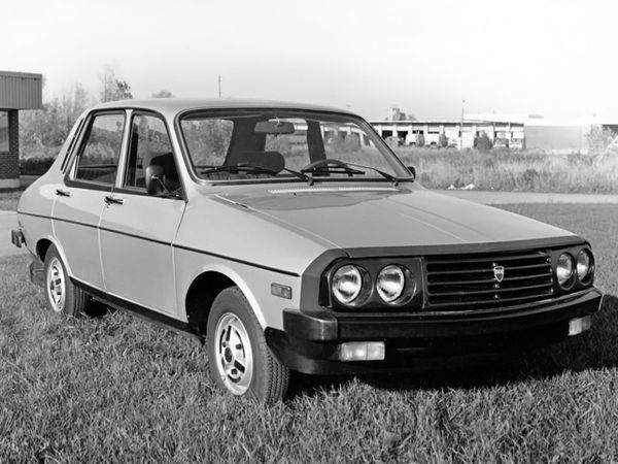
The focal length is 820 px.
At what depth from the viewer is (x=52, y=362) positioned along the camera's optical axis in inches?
197

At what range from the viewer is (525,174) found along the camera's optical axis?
25.7 m

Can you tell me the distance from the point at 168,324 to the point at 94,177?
1582 millimetres

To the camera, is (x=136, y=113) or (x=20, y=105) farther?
(x=20, y=105)

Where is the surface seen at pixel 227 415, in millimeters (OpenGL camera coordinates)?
(-397, -886, -3979)

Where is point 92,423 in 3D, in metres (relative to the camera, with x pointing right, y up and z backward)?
(-1.03, -0.91, -3.91)

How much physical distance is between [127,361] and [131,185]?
117 cm

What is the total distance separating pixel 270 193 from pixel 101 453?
1.85m

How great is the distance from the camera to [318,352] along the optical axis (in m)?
3.77

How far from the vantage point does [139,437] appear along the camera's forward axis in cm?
372

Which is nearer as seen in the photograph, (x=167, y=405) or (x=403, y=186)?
(x=167, y=405)

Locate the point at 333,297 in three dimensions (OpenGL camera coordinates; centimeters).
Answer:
(11, -30, -376)

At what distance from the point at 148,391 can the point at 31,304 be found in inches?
113

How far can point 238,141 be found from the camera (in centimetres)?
537

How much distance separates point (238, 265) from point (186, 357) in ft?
4.23

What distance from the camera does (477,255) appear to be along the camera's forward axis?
155 inches

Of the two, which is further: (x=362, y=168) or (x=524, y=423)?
(x=362, y=168)

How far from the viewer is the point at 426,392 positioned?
4.32m

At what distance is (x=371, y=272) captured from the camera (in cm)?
376

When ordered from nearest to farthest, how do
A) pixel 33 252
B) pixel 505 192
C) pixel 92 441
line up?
pixel 92 441, pixel 33 252, pixel 505 192

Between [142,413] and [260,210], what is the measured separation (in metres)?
1.19

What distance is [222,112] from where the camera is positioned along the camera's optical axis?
209 inches

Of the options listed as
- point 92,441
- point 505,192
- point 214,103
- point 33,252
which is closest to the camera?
point 92,441
